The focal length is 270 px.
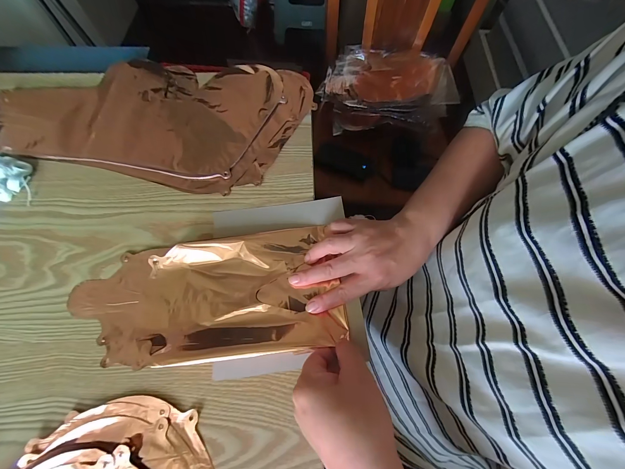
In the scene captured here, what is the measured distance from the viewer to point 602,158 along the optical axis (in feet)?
0.58

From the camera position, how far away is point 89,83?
1.402 feet

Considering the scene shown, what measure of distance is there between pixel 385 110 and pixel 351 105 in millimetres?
92

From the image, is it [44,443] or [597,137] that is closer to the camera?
[597,137]

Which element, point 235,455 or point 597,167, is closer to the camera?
point 597,167

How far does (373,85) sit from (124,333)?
78.2 centimetres

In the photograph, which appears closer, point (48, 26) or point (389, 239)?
point (389, 239)

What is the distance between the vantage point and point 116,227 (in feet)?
1.10

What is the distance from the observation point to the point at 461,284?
249 mm

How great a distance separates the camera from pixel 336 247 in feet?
0.92

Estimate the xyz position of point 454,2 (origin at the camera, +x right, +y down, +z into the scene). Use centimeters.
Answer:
(99.6, -162.4, 186.6)

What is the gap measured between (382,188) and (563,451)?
0.64 meters

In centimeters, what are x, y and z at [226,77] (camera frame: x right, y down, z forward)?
(-13.9, -25.3, 43.2)

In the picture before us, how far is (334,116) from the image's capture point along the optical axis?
0.74m

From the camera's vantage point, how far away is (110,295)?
303 mm

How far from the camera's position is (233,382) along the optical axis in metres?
0.27

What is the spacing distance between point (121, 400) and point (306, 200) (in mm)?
289

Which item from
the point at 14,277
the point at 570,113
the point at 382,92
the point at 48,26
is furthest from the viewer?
the point at 48,26

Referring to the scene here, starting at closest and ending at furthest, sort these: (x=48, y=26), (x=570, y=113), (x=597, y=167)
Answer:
(x=597, y=167), (x=570, y=113), (x=48, y=26)

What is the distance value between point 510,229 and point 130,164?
446mm

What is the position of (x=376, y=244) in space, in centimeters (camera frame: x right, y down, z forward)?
(6.7, 1.0, 27.8)

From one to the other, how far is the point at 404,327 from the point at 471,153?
222 millimetres

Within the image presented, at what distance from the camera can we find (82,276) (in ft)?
1.02
